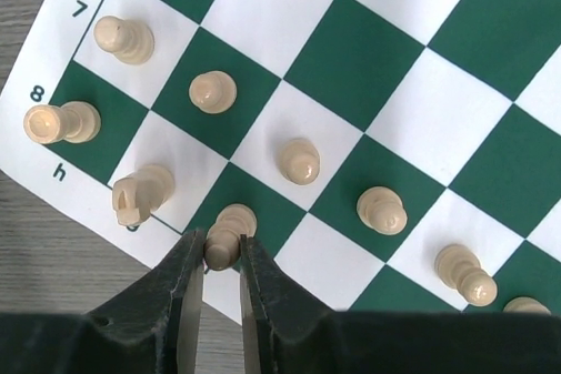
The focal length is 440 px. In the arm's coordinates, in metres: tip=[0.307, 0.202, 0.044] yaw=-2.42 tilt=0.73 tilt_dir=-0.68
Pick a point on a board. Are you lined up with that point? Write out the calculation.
Board: at (418, 51)
Spot straight below the gripper: (220, 247)
Offset right in the image ≈ 0.067 m
Offset up in the image ≈ 0.068 m
Image right, in the arm's axes = (cos(yaw), sin(yaw)) = (cos(-2.42), sin(-2.42)) = (-0.751, -0.661)
Image up, in the arm's axes = (-sin(yaw), cos(yaw)) = (0.661, -0.751)
Move = offset right × image right + offset up × image up = 0.067 × (-0.751, -0.661) + 0.068 × (0.661, -0.751) = (-0.005, -0.095) m
Target = tip + move = (0.307, 0.202) + (-0.005, -0.095) = (0.302, 0.107) m
Distance to move = √((-0.005)² + (-0.095)²) = 0.095 m
Lined up (within 0.02 m)? 0.095 ≥ 0.02, so no
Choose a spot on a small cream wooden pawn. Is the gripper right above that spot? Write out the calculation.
Small cream wooden pawn: at (457, 266)
Spot straight below the gripper: (220, 247)
Offset right in the image ≈ 0.083 m
Offset up in the image ≈ -0.008 m
Image right, in the arm's axes = (cos(yaw), sin(yaw)) = (cos(-2.42), sin(-2.42)) = (-0.751, -0.661)
Image up, in the arm's axes = (-sin(yaw), cos(yaw)) = (0.661, -0.751)
Move = offset right × image right + offset up × image up = 0.083 × (-0.751, -0.661) + (-0.008) × (0.661, -0.751) = (-0.068, -0.049) m
Target = tip + move = (0.307, 0.202) + (-0.068, -0.049) = (0.239, 0.153) m
Distance to move = √((-0.068)² + (-0.049)²) = 0.084 m
Lined up (within 0.02 m)? 0.084 ≥ 0.02, so no
